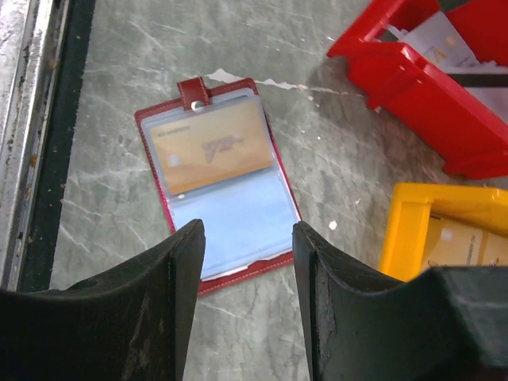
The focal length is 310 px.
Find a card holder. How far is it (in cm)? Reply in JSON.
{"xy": [246, 205], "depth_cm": 25.0}
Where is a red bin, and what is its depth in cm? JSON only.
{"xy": [399, 81], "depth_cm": 21.7}
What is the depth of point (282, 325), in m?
0.255
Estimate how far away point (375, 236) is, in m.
0.267
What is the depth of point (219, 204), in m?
0.249
